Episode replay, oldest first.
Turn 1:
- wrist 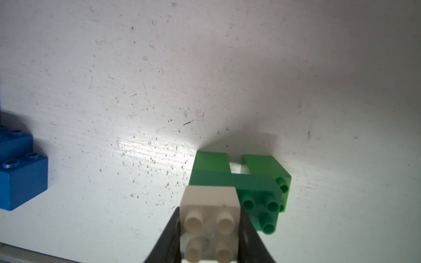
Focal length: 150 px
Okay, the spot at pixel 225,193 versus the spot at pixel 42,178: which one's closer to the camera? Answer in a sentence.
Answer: The spot at pixel 225,193 is closer.
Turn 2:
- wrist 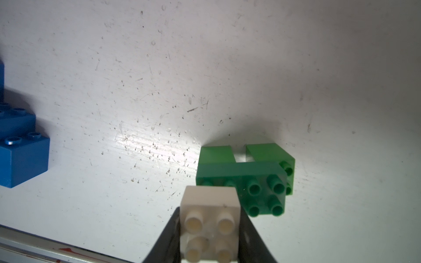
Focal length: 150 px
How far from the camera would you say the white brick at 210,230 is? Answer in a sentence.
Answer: The camera is 7.6 centimetres from the white brick at 210,230.
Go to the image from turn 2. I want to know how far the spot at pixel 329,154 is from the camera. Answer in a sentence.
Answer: The camera is 15.8 centimetres from the spot at pixel 329,154.
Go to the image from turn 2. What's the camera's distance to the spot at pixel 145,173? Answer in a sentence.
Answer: Its depth is about 16.6 centimetres.
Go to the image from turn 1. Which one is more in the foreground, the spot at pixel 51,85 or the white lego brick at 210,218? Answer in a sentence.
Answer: It looks like the white lego brick at 210,218 is nearer.
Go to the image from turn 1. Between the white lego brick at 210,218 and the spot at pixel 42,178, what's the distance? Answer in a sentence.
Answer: My estimate is 19.5 centimetres.
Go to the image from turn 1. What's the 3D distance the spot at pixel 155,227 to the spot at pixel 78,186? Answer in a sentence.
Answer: It's about 9.6 centimetres.
